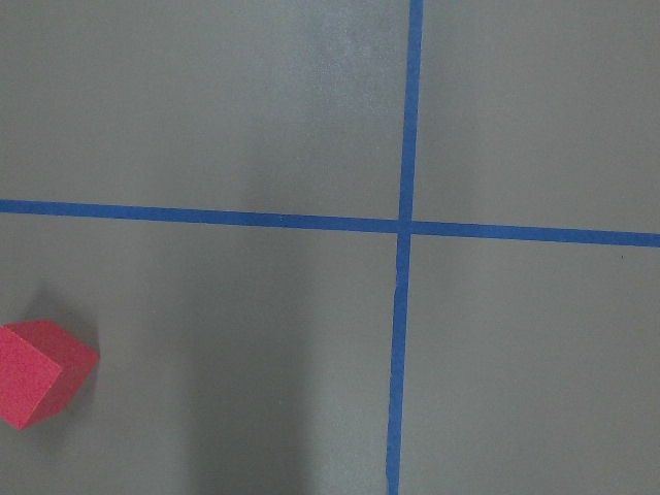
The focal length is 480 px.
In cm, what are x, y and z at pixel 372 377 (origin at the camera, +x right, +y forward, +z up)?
(3.2, 35.1, -9.8)

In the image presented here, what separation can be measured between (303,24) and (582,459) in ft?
1.262

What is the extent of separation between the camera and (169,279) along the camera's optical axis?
0.358 meters

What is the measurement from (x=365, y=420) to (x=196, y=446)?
0.415ft

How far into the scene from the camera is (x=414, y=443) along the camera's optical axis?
34.8 cm

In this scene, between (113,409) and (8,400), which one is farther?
(113,409)

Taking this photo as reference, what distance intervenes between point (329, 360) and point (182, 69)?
0.248 m

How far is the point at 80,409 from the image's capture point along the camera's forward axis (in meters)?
0.354

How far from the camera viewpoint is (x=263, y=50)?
364mm

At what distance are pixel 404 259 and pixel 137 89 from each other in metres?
0.242

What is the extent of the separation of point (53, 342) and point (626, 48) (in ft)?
1.541

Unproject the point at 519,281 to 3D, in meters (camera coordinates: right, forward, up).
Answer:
(0.140, 0.352, -0.026)

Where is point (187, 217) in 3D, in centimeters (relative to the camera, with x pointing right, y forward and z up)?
(-10.8, 36.0, 2.2)

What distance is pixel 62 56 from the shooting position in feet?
1.207

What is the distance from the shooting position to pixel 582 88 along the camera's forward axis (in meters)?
0.357

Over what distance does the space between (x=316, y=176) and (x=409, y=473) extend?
9.04 inches

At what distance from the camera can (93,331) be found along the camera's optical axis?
357 mm

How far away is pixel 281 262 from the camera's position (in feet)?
1.170

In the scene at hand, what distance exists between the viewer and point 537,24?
360mm

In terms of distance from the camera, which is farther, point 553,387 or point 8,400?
point 553,387
